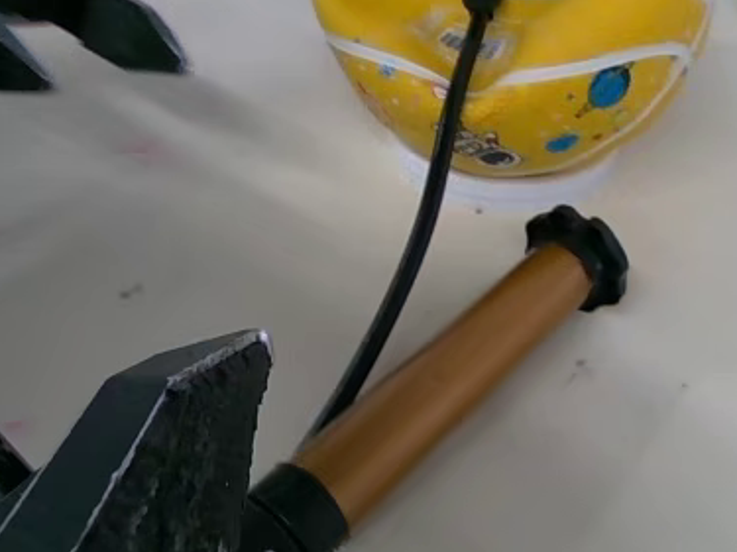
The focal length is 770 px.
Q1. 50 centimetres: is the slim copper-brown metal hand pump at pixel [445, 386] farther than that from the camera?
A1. No.

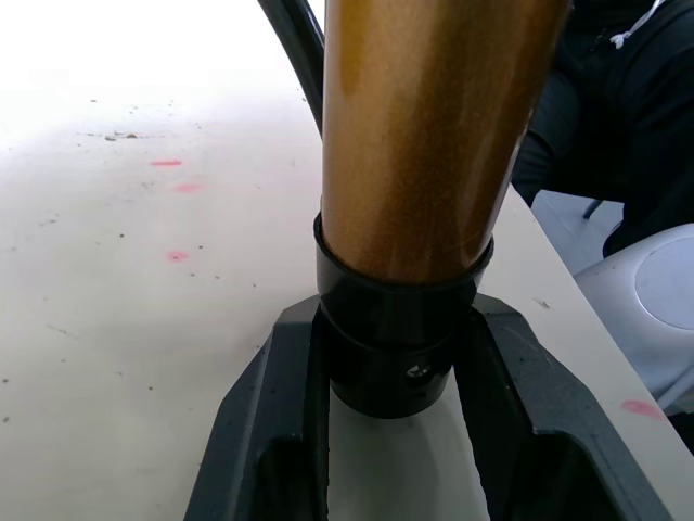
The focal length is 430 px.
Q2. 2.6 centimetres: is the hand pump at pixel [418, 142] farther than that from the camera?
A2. Yes.

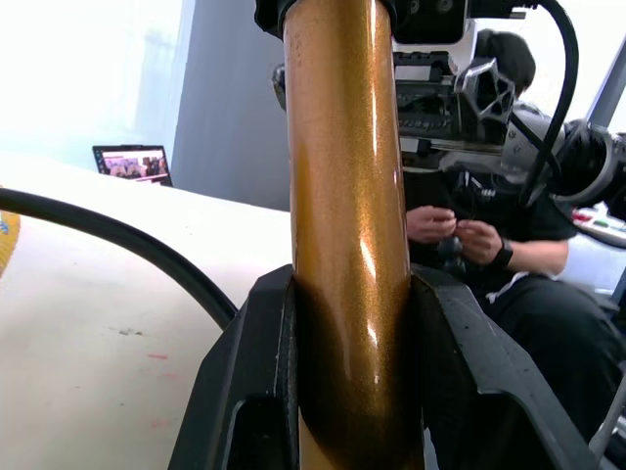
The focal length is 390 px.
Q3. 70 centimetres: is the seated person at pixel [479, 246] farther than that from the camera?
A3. Yes.

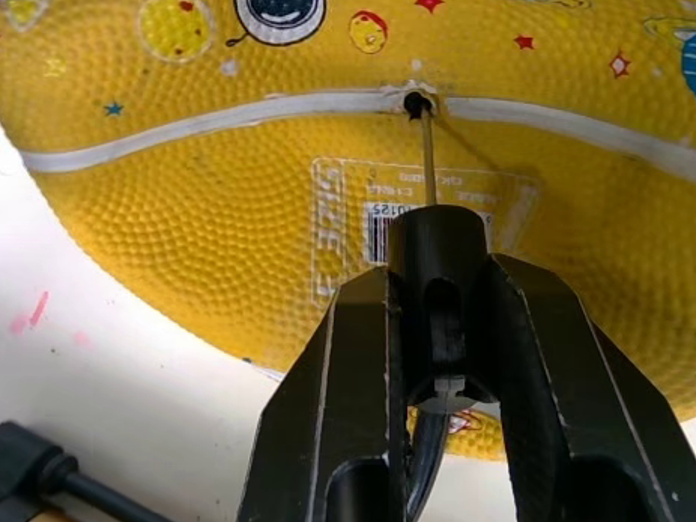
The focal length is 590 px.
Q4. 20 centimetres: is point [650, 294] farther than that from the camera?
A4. No.

